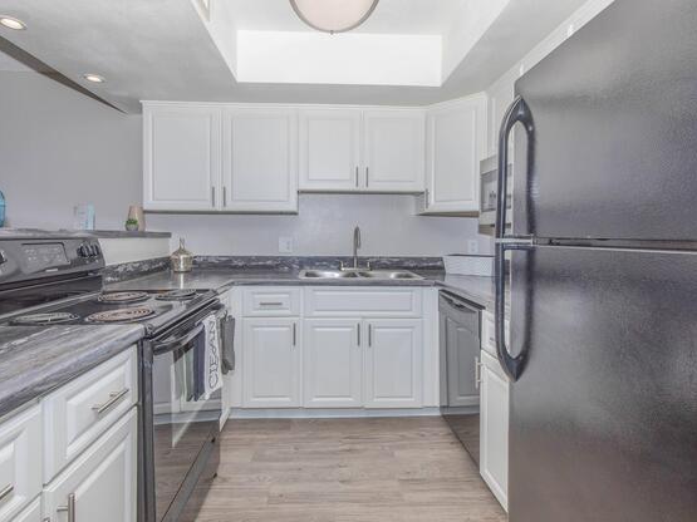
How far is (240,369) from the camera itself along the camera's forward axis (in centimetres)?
258

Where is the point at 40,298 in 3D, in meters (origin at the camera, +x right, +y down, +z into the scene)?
(-1.10, 0.13, 1.47)

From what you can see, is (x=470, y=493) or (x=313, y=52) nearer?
(x=470, y=493)

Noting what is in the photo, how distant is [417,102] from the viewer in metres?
2.89

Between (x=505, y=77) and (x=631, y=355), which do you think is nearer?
(x=631, y=355)

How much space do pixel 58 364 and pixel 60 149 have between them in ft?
9.89

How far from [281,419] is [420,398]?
870 millimetres

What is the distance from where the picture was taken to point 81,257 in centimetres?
176

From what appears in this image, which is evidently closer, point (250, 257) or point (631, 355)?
point (631, 355)

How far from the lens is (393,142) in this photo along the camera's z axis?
2.97 meters

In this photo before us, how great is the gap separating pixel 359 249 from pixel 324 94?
3.82 feet

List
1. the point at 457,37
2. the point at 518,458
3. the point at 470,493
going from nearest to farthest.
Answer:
the point at 518,458
the point at 470,493
the point at 457,37

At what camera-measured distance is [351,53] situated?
2594mm

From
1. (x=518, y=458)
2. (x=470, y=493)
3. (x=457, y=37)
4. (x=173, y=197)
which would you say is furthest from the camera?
(x=173, y=197)

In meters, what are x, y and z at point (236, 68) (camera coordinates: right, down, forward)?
(-0.66, -1.14, 2.49)

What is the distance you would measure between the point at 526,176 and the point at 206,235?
8.82 feet

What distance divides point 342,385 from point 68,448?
191cm

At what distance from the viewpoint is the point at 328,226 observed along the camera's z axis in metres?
3.30

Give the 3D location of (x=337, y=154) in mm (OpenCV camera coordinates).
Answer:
(-82, -731, 2931)

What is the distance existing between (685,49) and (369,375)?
7.59 feet

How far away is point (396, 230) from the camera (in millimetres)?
3352

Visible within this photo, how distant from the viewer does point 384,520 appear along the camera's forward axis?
173 centimetres

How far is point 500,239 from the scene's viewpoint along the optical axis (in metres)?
1.00
